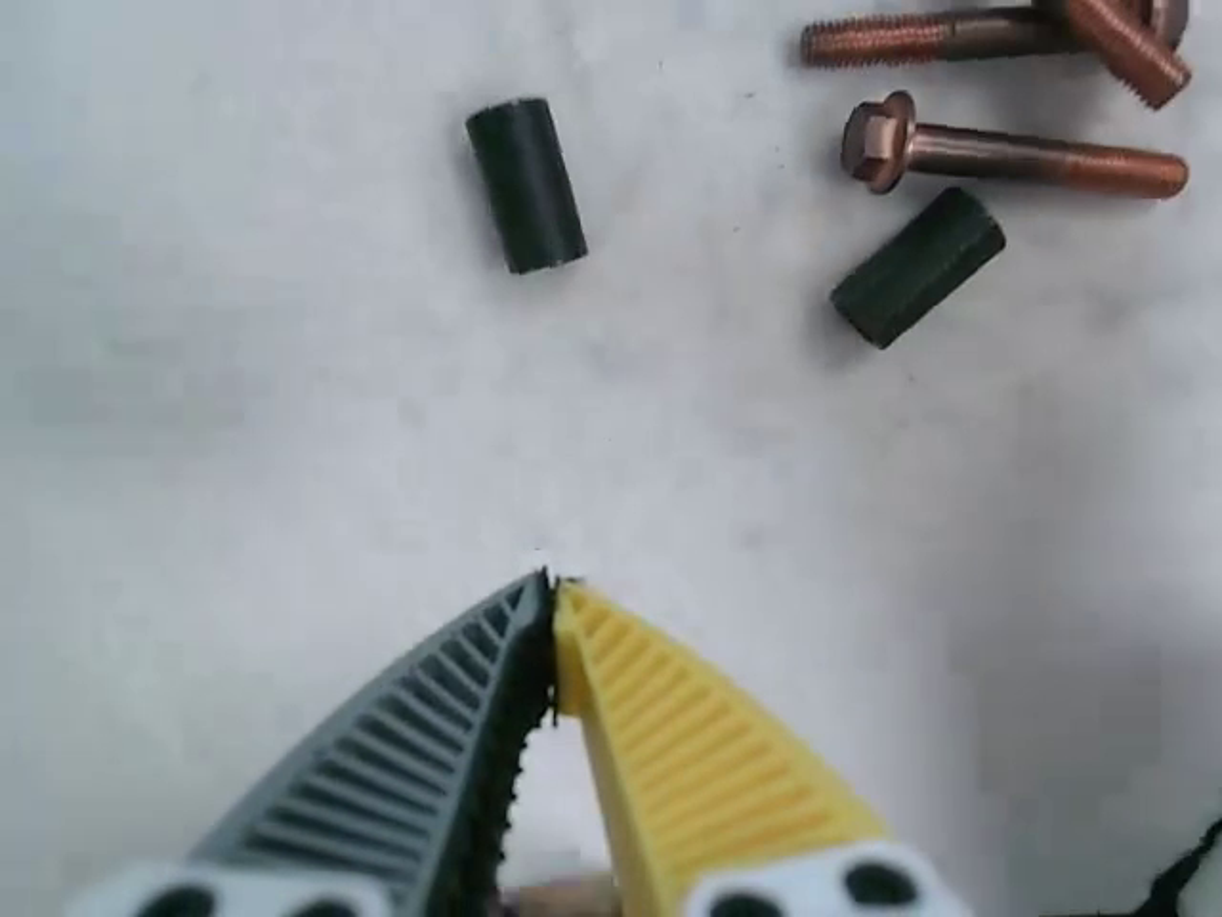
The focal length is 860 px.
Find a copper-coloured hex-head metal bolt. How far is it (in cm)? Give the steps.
Location: (884, 144)
Edges: (843, 141), (1125, 147)
Apparent size = √((1125 − 843)² + (147 − 141)²) = 282 px
Actual size ≈ 6.2 cm
Depth = focal length × actual size / apparent size = 860 × 6.2 / 282 = 18.9 cm
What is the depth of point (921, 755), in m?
0.226
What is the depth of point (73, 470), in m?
0.212
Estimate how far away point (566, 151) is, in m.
0.200
